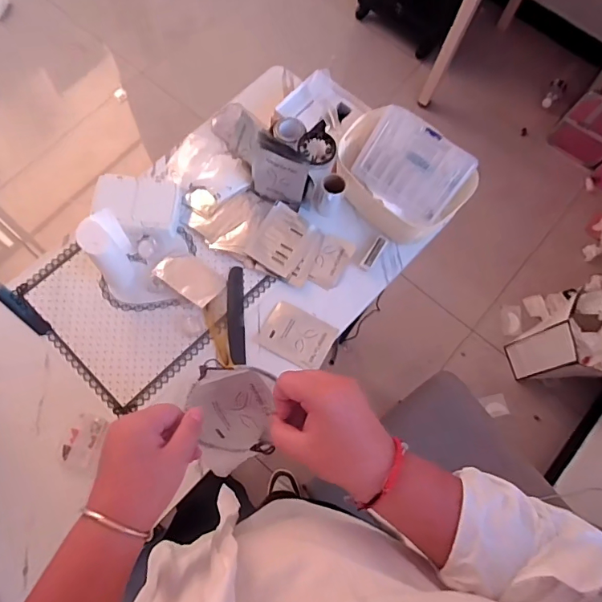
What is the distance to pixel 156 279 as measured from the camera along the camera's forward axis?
2.343 ft

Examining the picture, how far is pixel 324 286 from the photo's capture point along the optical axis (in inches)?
29.45

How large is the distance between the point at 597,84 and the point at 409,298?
0.948m

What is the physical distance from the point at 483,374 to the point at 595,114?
94.3cm

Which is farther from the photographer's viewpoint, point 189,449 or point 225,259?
point 225,259

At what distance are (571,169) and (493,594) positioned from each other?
1826mm

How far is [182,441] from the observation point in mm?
391

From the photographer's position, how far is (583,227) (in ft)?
5.998

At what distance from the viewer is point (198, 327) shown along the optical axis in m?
0.705

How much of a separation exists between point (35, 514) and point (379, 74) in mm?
1863

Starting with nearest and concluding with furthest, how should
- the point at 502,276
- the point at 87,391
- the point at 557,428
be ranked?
the point at 87,391, the point at 557,428, the point at 502,276

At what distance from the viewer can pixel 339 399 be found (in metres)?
0.392

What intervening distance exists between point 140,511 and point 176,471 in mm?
43

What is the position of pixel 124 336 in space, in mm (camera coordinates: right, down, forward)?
(-284, 59, 698)

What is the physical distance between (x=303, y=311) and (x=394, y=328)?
788 mm

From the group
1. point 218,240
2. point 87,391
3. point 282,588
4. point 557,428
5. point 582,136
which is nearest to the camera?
point 282,588

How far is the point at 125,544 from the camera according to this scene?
34.0cm

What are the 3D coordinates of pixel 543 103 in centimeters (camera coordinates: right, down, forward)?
(90.7, -73.4, 183.2)

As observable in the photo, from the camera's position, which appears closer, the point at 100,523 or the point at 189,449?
the point at 100,523

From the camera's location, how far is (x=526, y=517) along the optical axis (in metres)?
0.376

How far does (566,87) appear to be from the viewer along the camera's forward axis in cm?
182.6

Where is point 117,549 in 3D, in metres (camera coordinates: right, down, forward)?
(-0.147, 0.199, 0.336)

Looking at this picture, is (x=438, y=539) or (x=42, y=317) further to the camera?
(x=42, y=317)
